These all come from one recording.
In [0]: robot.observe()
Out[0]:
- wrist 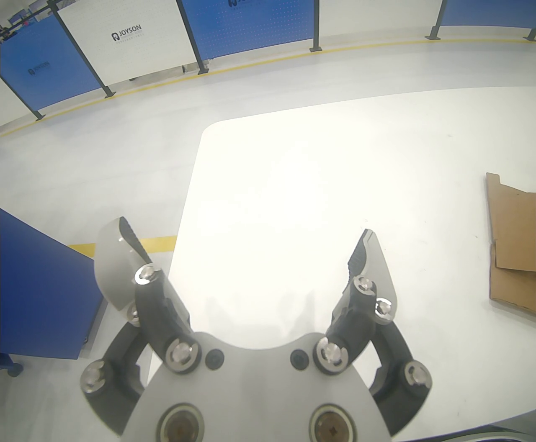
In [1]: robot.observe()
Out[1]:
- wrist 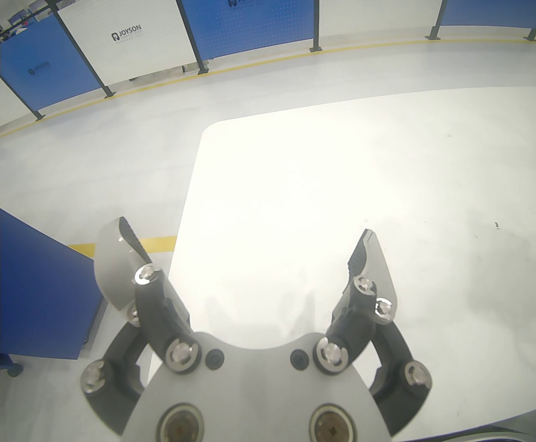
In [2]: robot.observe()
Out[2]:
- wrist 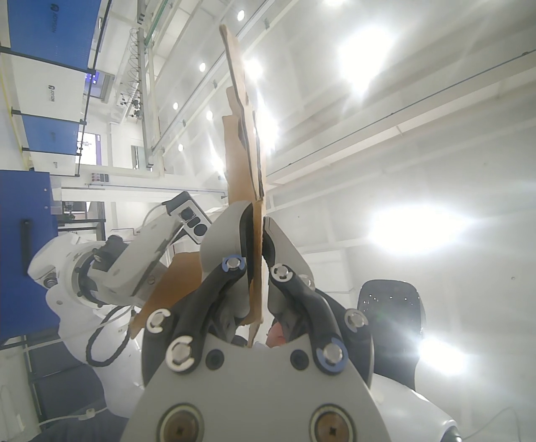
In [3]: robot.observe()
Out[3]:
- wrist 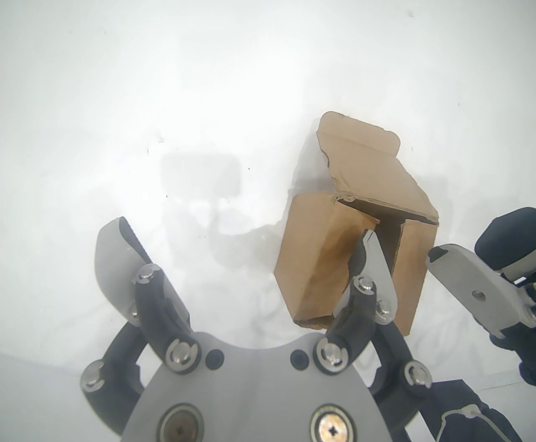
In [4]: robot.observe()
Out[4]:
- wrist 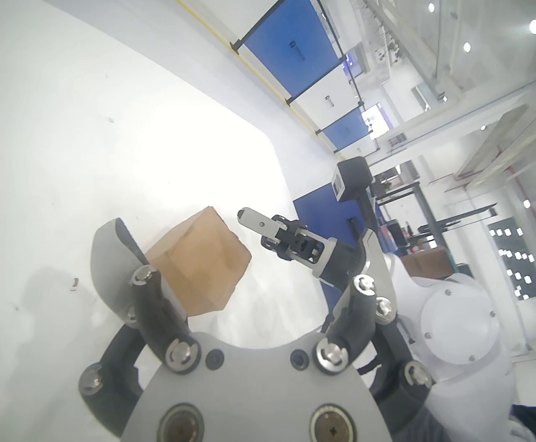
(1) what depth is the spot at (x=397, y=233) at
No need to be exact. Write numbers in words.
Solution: Eighty-five centimetres.
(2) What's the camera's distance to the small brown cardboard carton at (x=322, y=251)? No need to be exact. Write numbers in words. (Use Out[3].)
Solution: Twelve centimetres.
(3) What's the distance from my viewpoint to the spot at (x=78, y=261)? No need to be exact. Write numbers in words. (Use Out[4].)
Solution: Eighteen centimetres.
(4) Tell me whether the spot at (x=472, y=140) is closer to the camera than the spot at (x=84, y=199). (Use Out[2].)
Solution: Yes.
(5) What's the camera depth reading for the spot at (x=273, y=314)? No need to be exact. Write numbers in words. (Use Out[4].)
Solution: Thirty-six centimetres.
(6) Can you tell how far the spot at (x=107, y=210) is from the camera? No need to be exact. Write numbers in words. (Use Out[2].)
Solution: Five hundred seventy-four centimetres.
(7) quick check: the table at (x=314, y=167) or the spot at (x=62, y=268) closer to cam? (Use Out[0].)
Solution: The table at (x=314, y=167).
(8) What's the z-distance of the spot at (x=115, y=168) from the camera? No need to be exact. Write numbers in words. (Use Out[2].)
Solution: Five hundred sixteen centimetres.
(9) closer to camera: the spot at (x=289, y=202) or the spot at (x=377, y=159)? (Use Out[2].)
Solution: The spot at (x=377, y=159).
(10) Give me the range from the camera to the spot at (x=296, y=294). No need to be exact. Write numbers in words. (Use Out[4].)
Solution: Forty-four centimetres.
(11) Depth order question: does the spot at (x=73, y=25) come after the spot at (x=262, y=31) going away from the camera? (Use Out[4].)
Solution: No.
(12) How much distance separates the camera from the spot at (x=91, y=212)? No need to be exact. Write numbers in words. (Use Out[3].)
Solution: Eighteen centimetres.
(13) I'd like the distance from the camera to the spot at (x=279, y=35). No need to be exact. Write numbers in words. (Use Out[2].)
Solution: Three hundred sixty centimetres.
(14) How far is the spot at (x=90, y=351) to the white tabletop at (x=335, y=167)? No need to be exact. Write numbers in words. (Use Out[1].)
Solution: One hundred twenty-seven centimetres.
